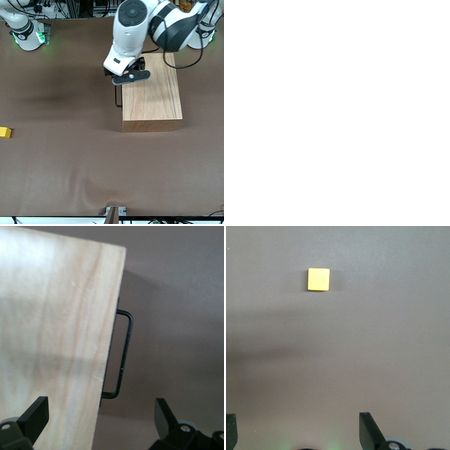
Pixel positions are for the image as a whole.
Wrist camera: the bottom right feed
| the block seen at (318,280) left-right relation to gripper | right |
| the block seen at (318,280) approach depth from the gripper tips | 0.343 m |
